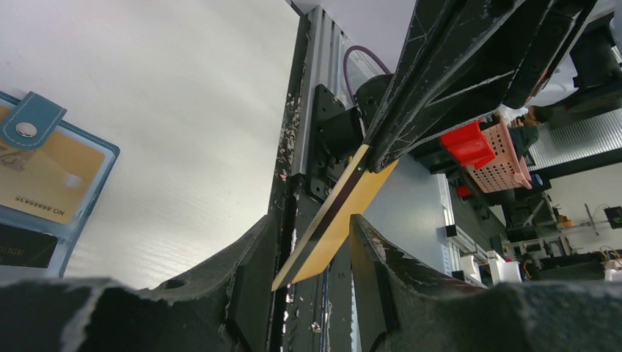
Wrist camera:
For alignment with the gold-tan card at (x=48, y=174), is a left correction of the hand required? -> yes
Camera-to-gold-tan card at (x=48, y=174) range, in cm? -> 19.9 cm
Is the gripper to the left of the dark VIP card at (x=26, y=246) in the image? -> no
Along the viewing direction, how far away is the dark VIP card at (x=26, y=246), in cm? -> 17.8 cm
